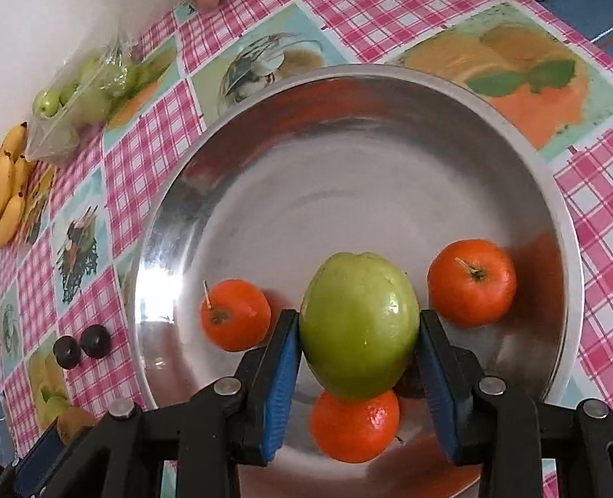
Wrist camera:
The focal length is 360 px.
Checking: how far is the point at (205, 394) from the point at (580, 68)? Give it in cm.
roughly 23.6 cm
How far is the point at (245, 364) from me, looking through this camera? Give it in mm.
roughly 93 mm
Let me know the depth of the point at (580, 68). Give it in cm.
roughly 14.0 cm
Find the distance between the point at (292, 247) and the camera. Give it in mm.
roughly 194 mm
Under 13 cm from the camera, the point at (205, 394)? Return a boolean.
true
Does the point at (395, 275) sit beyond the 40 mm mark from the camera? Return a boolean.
true
